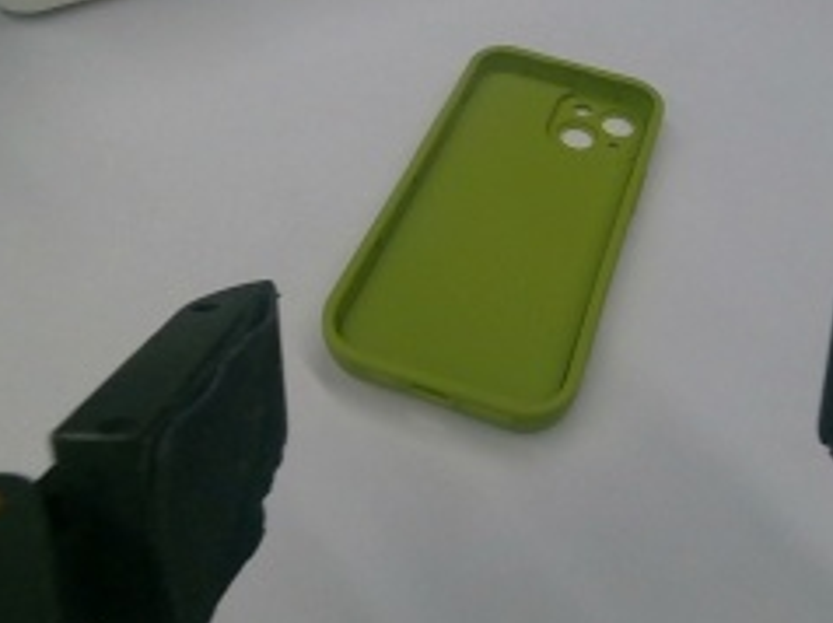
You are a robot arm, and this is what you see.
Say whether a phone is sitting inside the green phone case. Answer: No, it's empty.
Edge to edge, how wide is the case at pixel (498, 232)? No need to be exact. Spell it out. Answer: eight centimetres
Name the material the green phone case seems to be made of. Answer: Silicone or soft plastic.
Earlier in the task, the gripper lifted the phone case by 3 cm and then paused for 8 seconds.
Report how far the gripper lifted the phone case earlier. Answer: The gripper lifted the phone case by 3 cm.
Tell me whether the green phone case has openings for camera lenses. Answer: Yes, it does.
